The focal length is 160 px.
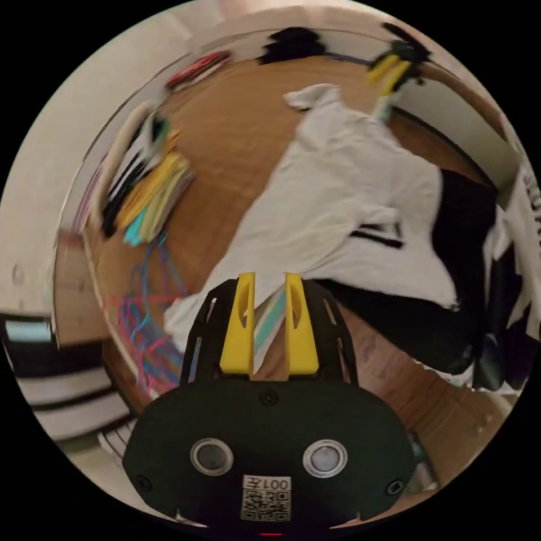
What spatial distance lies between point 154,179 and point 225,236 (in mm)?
254

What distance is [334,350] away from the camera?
6.8 cm

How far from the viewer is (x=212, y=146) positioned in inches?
15.57

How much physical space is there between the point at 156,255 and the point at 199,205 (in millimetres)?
201

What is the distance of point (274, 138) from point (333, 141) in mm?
160

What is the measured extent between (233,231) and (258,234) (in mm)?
66

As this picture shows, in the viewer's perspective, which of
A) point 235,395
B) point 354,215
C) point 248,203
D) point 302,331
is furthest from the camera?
point 248,203

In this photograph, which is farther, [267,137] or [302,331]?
[267,137]

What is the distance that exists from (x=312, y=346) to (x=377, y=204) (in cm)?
32.5

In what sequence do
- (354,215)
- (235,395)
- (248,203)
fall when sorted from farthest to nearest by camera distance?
(248,203) → (354,215) → (235,395)

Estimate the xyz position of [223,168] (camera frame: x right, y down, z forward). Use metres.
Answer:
(-0.140, -0.293, 0.366)

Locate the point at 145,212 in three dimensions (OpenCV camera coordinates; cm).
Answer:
(-34.8, -17.1, 32.5)

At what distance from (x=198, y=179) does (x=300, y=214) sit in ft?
1.098

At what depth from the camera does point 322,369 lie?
2.39 inches

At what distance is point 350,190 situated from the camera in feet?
0.892

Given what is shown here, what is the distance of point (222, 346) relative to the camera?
0.069 m

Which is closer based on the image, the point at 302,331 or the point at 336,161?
the point at 302,331

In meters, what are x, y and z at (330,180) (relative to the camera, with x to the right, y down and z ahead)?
(0.116, -0.197, 0.281)

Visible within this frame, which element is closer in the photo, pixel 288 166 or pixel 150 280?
pixel 288 166

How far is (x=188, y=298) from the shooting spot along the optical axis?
0.322 m

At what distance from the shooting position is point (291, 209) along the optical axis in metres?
0.295

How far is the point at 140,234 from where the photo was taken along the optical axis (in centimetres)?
34.3

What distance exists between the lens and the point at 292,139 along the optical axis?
1.042 ft
